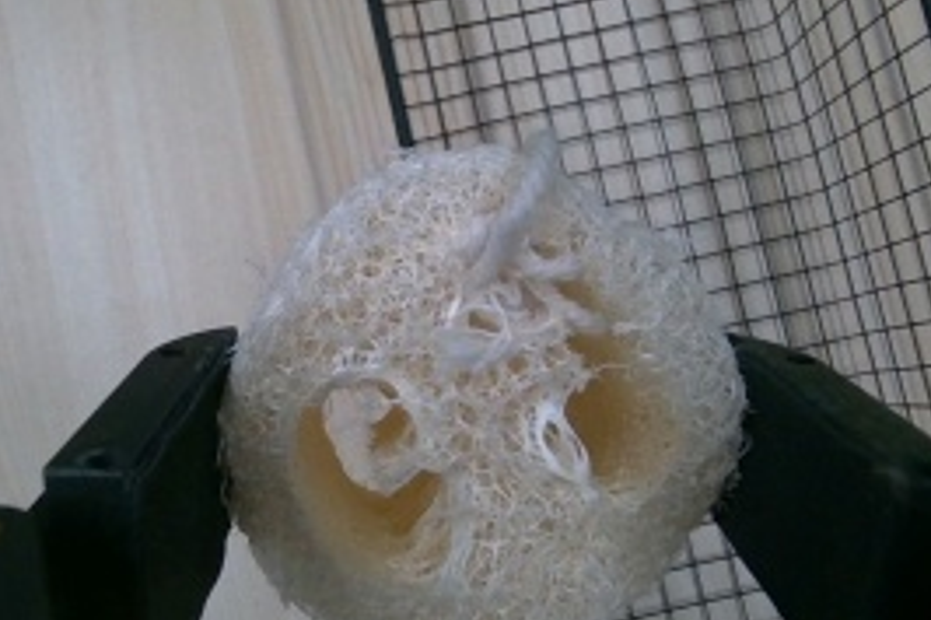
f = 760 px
Does the loofah measure less than 21 millimetres from side to side?
=> no
How far does the camera sit from the loofah?
=> 73 millimetres, roughly.
